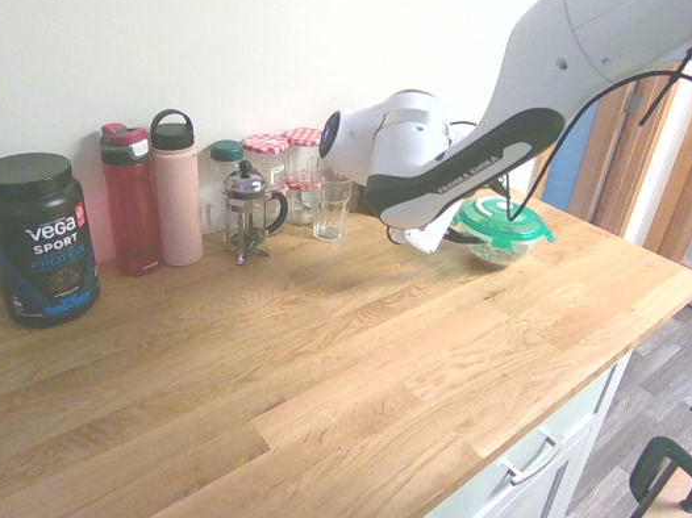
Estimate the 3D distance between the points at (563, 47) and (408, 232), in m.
0.40
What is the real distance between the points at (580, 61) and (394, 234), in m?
0.42
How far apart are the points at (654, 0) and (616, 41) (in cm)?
3.8
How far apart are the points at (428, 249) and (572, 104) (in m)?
0.39
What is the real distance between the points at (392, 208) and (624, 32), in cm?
29.3
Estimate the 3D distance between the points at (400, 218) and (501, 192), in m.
0.30
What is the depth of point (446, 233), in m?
0.84
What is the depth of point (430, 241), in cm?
82.3
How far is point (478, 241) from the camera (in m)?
0.87
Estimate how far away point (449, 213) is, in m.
0.82
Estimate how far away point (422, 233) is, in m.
0.81
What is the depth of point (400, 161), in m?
0.62
